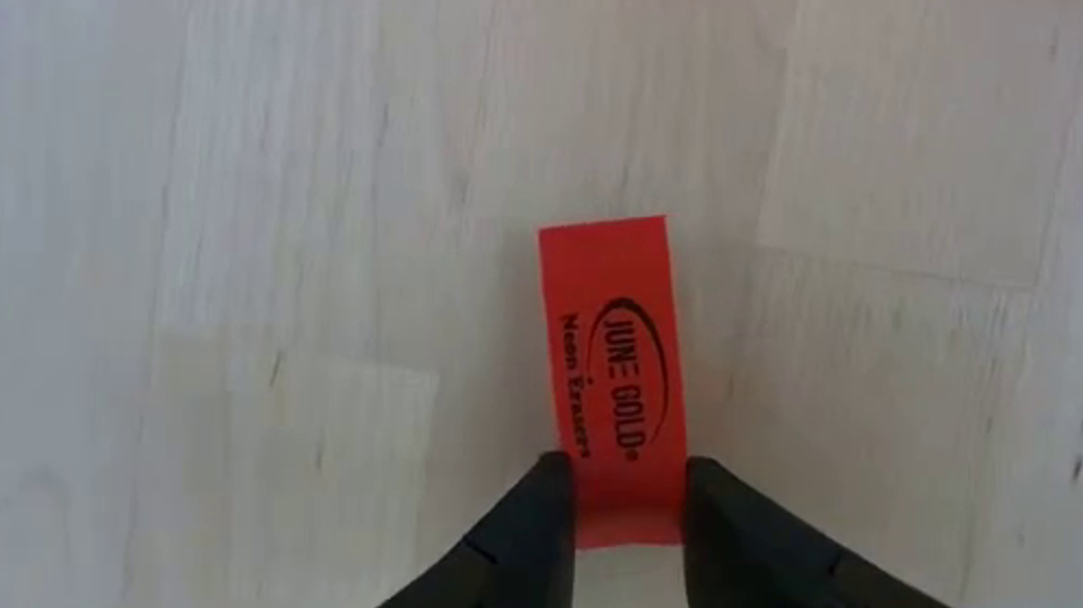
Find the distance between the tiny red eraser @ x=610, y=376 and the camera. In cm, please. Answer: 10.3
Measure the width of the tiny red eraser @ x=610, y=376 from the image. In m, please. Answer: 0.019
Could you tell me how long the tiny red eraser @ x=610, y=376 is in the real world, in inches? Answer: 1.9
